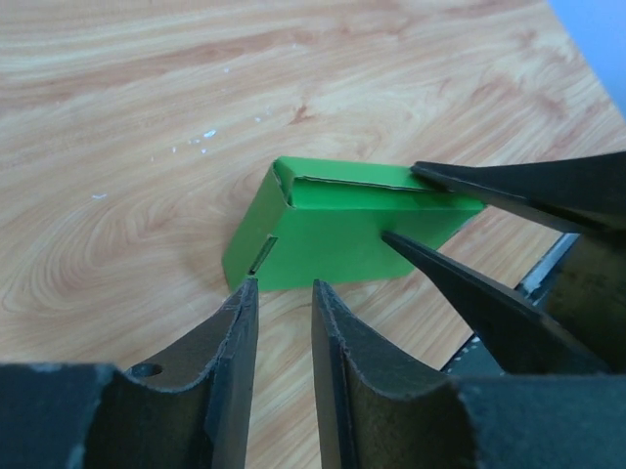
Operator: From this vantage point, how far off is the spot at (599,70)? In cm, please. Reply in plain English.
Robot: Depth: 64.4 cm.
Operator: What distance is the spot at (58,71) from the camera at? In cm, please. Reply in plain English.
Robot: It's 22.5 cm away.
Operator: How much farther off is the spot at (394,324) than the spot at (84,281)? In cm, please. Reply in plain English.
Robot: Estimated 8.7 cm.
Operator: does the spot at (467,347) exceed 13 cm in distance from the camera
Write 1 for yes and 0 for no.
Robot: 1
